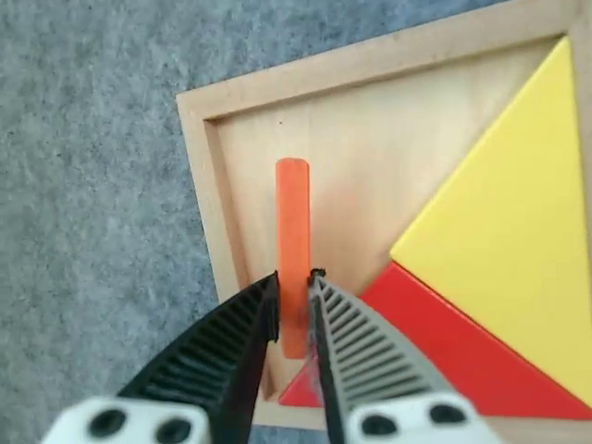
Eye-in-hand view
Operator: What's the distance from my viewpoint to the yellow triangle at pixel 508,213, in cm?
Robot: 11.2 cm
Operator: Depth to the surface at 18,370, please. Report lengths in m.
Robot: 0.214 m
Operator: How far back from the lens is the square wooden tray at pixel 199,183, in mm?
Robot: 145 mm
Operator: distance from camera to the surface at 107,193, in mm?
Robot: 168 mm
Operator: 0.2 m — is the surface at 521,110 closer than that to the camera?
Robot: Yes
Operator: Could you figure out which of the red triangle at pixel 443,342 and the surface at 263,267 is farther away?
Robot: The surface at 263,267
